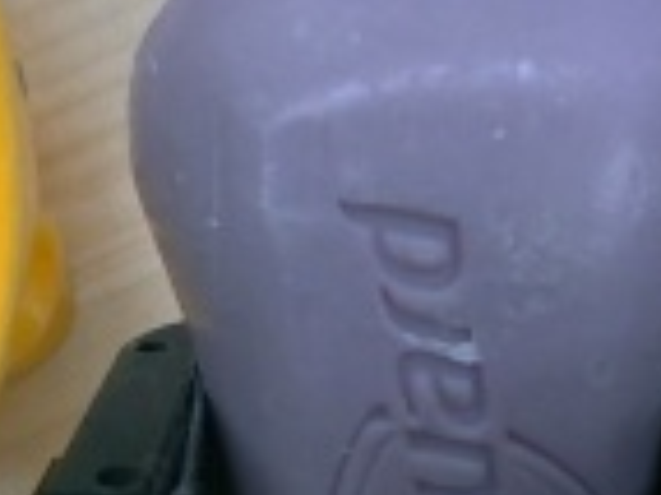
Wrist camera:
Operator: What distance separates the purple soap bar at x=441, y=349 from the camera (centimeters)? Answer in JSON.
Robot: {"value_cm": 7.5}
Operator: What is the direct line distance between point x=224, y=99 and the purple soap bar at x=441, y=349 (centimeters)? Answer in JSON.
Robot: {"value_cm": 2.4}
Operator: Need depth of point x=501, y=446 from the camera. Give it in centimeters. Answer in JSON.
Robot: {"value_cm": 7.6}
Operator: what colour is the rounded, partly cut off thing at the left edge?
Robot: It's yellow.
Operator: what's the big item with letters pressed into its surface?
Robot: a bar of soap
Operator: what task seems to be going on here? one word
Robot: grasping
